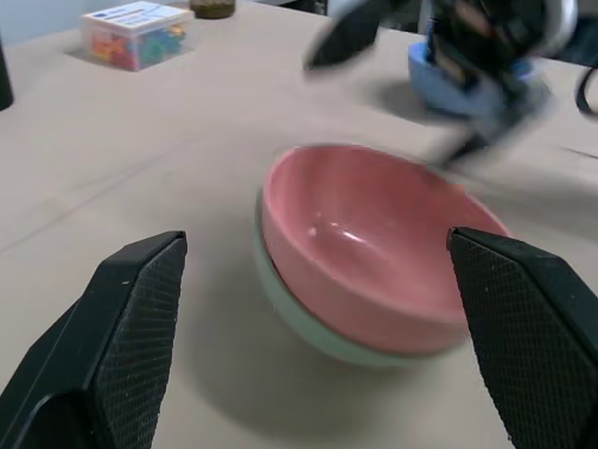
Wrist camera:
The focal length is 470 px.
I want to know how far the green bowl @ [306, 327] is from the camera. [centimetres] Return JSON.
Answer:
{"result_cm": 20.9}
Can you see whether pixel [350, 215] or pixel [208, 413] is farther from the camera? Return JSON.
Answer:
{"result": "pixel [350, 215]"}
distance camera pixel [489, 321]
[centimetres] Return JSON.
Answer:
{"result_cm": 8.8}
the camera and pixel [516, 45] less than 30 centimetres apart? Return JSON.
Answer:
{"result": true}
